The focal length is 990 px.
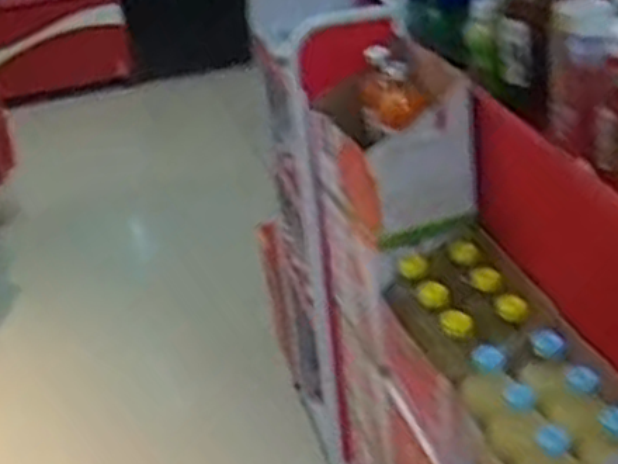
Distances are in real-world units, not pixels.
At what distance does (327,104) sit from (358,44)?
0.12 meters

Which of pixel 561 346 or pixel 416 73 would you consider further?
pixel 416 73

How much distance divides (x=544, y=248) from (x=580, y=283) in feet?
0.29

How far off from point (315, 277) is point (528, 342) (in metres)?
0.76

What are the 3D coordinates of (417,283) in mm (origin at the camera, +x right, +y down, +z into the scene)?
(175, 82, 1578)

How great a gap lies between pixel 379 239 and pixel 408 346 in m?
0.18

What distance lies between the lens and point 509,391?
129.5 centimetres

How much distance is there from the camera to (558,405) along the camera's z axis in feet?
4.48

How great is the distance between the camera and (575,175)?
125.6cm

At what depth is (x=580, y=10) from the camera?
4.190 feet

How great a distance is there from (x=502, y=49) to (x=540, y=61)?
14.5 cm

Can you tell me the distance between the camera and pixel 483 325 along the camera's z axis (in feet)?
4.71

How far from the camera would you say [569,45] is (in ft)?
4.26

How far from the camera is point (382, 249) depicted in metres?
1.62

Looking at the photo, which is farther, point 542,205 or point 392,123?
point 392,123

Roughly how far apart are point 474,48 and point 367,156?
277 mm

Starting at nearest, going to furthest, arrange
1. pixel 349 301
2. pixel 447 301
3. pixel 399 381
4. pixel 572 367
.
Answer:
pixel 572 367 < pixel 447 301 < pixel 399 381 < pixel 349 301

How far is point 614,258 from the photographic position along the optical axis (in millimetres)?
1238

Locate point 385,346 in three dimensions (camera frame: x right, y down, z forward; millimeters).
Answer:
(133, 199, 1713)

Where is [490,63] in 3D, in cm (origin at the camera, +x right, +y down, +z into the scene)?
(29.6, -27.2, 160.5)

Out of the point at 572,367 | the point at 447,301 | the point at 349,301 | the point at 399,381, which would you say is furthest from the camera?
the point at 349,301

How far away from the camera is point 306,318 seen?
2217 mm

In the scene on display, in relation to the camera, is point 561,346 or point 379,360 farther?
point 379,360
